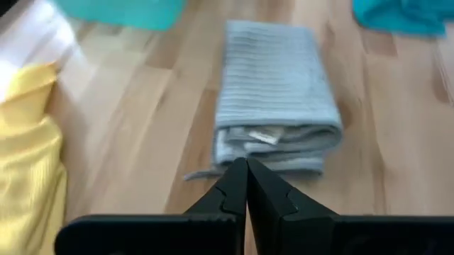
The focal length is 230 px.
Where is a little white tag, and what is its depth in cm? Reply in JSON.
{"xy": [267, 134], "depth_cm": 18.3}
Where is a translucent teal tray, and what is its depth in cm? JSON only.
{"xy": [149, 14], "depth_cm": 29.5}
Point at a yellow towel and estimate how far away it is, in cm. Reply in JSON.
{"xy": [32, 169], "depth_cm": 19.4}
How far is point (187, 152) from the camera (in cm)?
22.4
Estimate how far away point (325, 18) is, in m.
0.315
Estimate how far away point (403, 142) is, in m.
0.225
